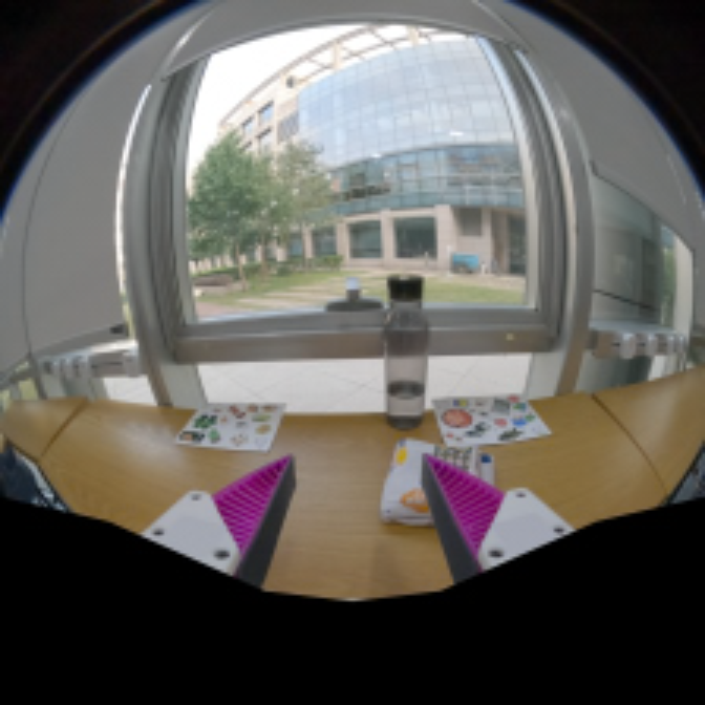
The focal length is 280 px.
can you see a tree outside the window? Yes, there's a tree outside on the left.
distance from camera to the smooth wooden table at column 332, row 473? It's about 37.3 centimetres away.
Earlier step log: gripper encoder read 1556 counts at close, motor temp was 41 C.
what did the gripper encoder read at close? 1556 counts
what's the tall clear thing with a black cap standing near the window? a water bottle
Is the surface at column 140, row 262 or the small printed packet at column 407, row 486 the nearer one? I'd say the small printed packet at column 407, row 486.
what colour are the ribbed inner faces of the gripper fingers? They're bright magenta.
